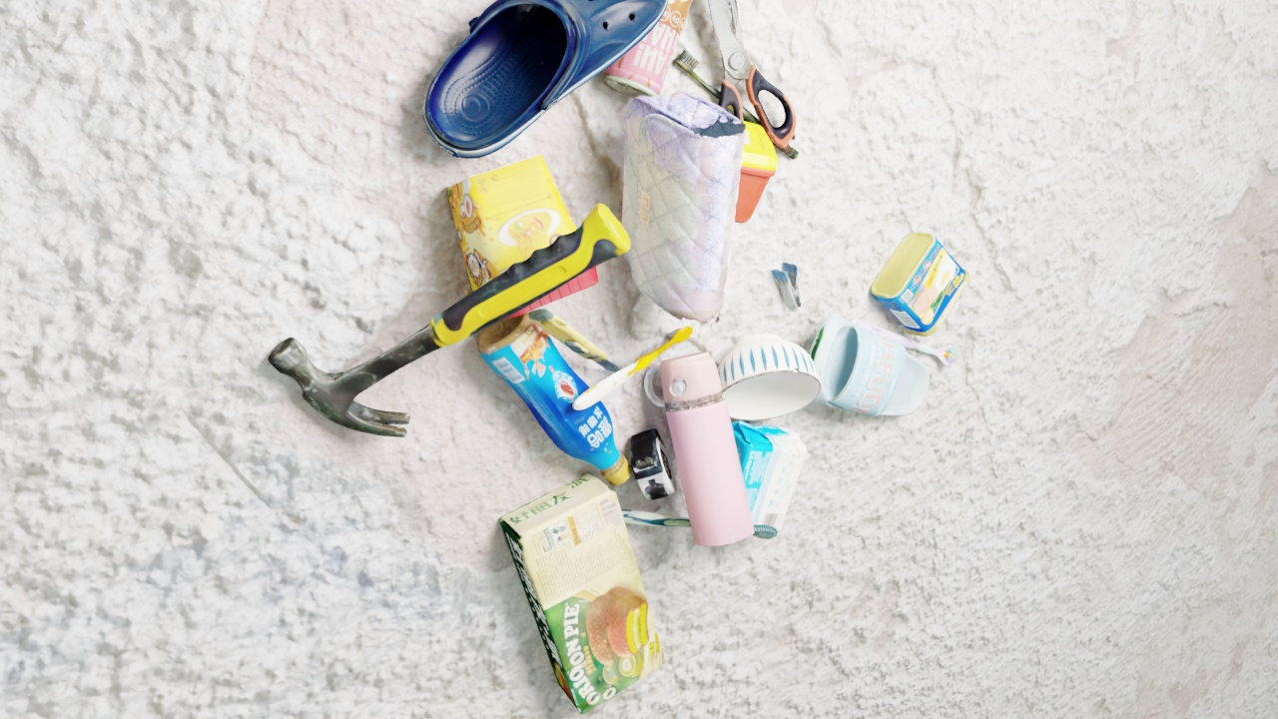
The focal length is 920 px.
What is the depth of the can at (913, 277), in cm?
112.0
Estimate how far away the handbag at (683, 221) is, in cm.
85.9
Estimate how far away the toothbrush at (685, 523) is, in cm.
100.9
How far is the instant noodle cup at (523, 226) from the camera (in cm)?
82.4
